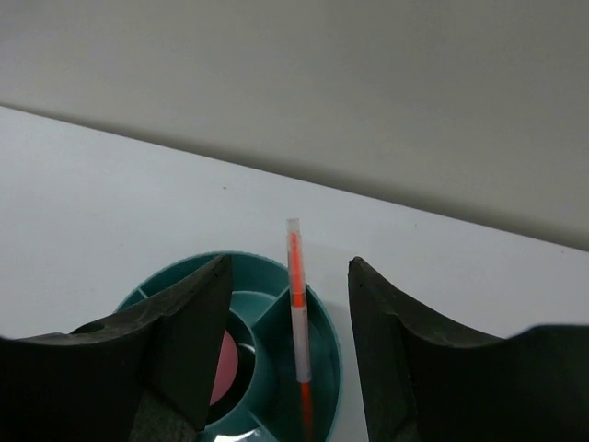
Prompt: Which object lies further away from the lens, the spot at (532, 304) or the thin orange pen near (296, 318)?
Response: spot at (532, 304)

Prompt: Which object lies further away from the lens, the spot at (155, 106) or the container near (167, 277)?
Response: spot at (155, 106)

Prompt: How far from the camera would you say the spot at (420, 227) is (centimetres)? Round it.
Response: 35

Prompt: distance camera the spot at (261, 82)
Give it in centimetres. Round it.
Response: 30

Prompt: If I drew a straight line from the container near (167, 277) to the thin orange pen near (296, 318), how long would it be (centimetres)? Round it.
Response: 9

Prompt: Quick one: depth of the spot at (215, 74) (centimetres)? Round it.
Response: 31

